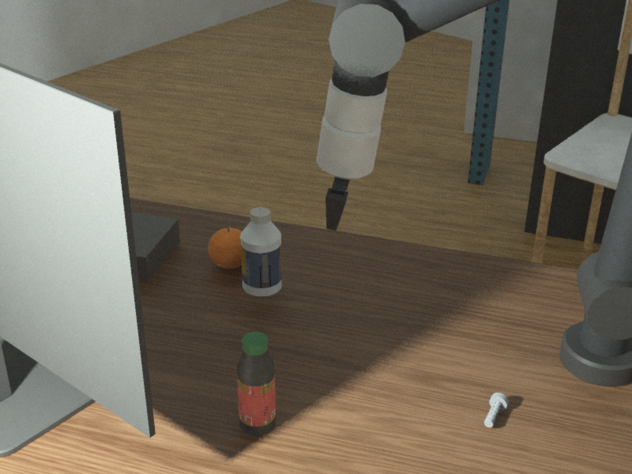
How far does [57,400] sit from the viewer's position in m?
1.180

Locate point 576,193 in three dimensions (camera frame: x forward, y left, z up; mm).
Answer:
(2901, -825, 139)

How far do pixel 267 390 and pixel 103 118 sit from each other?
440mm

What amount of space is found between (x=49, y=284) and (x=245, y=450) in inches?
12.46

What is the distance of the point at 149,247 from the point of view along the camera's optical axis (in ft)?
4.722

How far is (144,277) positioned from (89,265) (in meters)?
0.509

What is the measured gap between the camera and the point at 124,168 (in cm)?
82.8

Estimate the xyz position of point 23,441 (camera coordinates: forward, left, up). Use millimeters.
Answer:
(1118, 357, -249)

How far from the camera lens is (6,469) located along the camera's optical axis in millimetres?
1089

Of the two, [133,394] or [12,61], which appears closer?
[133,394]

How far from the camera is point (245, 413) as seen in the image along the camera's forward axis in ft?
3.705

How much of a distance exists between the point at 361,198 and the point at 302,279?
5.882 feet

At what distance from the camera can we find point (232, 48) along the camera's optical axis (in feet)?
14.981

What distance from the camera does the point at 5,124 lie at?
924mm

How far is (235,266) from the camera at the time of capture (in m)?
1.453

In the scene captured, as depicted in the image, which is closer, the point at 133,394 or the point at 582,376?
the point at 133,394

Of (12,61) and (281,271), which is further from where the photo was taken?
(12,61)

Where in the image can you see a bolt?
(497,406)
